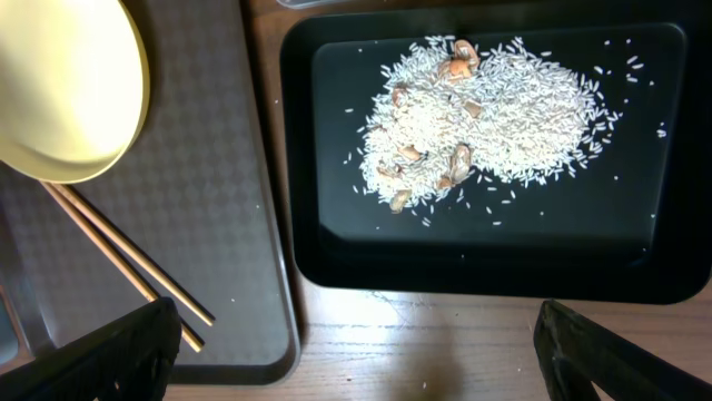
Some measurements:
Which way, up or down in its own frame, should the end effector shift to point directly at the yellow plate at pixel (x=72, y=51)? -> up
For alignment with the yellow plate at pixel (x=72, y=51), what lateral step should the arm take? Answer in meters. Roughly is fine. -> left by 0.23 meters
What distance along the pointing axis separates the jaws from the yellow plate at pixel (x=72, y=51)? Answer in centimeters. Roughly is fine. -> approx. 25 centimeters
